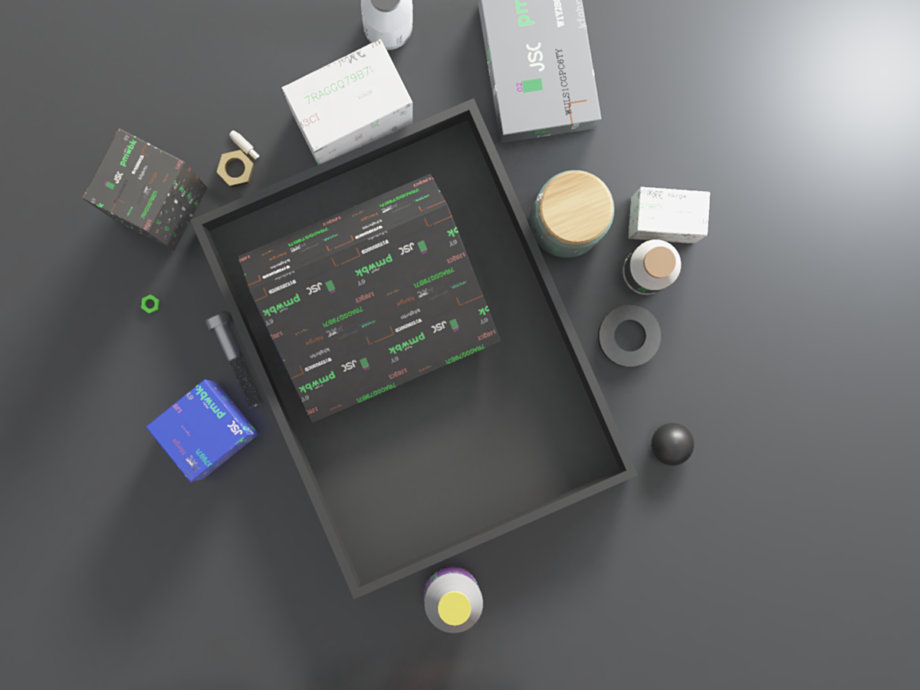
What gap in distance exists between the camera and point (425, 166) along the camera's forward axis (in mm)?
2107

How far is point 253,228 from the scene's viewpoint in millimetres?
2102

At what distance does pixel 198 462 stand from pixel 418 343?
0.792 ft

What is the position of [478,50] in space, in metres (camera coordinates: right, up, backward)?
(0.019, 0.297, -2.116)

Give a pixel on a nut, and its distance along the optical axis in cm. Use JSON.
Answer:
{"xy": [146, 300], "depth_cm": 209.1}

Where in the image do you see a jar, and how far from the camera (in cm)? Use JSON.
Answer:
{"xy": [571, 214], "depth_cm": 197.4}

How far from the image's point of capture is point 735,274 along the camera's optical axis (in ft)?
6.93

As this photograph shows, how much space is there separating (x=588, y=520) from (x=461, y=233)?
315 millimetres

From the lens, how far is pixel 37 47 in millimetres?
2107

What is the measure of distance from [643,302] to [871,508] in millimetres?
309

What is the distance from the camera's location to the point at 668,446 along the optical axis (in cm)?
206.3

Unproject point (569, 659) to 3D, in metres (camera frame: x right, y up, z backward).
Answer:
(0.109, -0.315, -2.095)

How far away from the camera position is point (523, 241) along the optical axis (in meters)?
2.07

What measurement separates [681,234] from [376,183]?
0.31m

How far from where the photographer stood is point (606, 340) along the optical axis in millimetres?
2089

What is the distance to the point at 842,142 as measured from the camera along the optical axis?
2120mm
